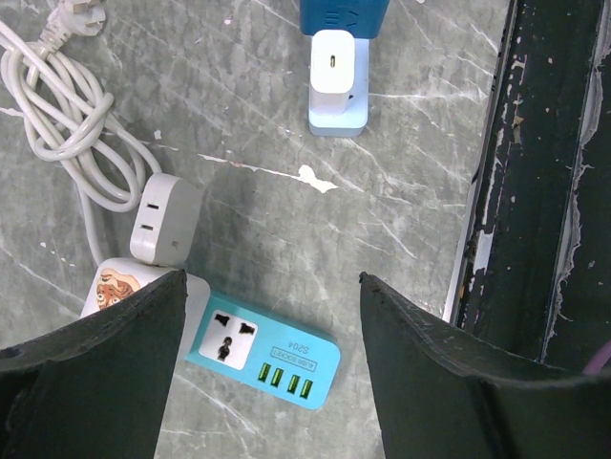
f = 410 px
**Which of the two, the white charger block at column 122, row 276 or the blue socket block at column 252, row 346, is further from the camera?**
That would be the blue socket block.

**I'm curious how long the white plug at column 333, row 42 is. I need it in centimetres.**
around 5.5 cm

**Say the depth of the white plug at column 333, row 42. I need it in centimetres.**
The camera is 26.6 cm from the white plug at column 333, row 42.

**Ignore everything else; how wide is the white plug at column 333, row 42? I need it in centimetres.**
Just about 2.8 cm.

